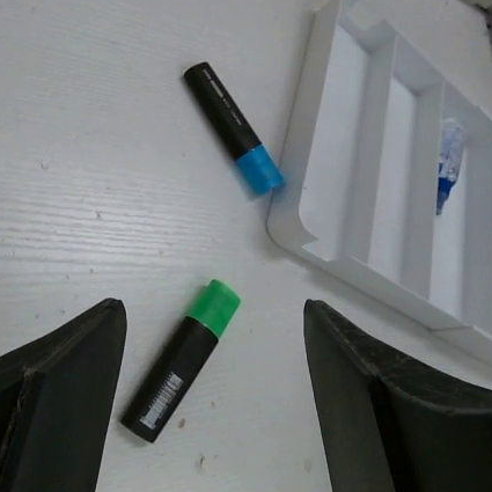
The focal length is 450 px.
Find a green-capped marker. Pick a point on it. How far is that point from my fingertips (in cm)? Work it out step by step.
Where the fingertips would meet: at (213, 308), depth: about 14.9 cm
Green-capped marker: at (193, 342), depth: about 27.5 cm
Ahead = object depth - fingertip depth = 27.5 - 14.9 = 12.6 cm
Right of the fingertips: about -1.7 cm
Down from the fingertips: about 3.4 cm
Distance = sqrt(ahead^2 + right^2 + down^2) = sqrt(12.6^2 + (-1.7)^2 + 3.4^2) = 13.2 cm
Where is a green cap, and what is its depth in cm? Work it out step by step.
Position in the image: (213, 309)
Edge pixels: (203, 324), (229, 288)
Apparent span = sqrt((229 - 203)^2 + (324 - 288)^2) = 44 px
Real span: about 3.0 cm
Depth = focal length * real span / apparent span = 450 * 3.0 / 44 = 30.7 cm
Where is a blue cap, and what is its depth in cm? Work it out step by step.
Position in the image: (255, 164)
Edge pixels: (248, 151), (271, 189)
Apparent span = sqrt((271 - 248)^2 + (189 - 151)^2) = 44 px
Real span: about 3.2 cm
Depth = focal length * real span / apparent span = 450 * 3.2 / 44 = 32.7 cm
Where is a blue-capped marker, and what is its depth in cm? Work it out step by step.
Position in the image: (242, 142)
Edge pixels: (194, 65), (271, 189)
Apparent span = sqrt((271 - 194)^2 + (189 - 65)^2) = 146 px
Real span: about 10.4 cm
Depth = focal length * real span / apparent span = 450 * 10.4 / 146 = 32.1 cm
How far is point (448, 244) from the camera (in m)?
0.481
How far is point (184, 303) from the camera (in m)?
0.294
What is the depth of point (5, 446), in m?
0.072
